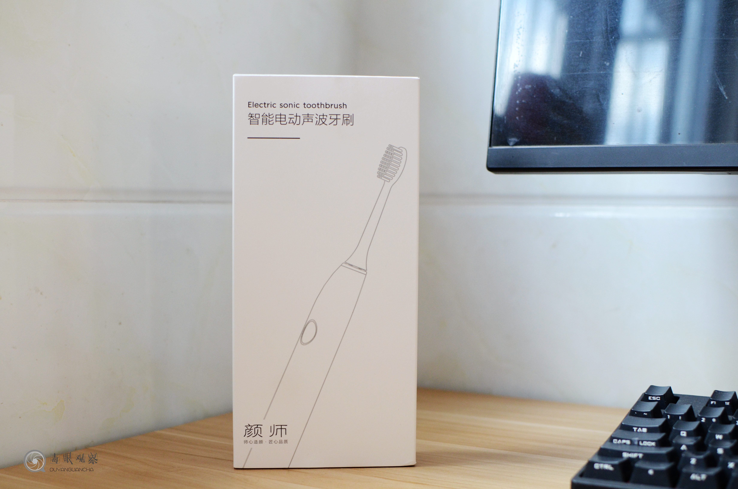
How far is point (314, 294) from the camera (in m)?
0.648
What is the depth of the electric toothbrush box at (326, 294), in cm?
67.4
